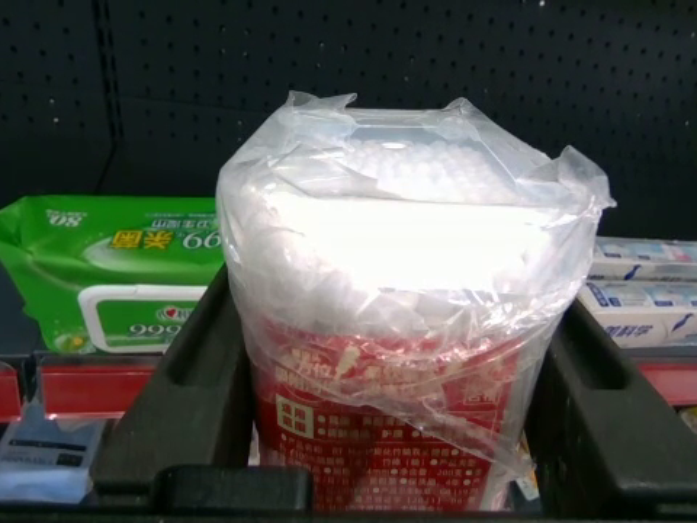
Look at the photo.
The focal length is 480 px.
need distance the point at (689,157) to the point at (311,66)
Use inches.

20.8 in.

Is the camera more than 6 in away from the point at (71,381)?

Yes.

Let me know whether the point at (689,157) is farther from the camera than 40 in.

No.

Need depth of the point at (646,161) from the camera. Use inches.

25.2 in.

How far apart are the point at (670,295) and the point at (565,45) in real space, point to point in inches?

11.3 in.

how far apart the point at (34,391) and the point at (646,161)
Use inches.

28.7 in.

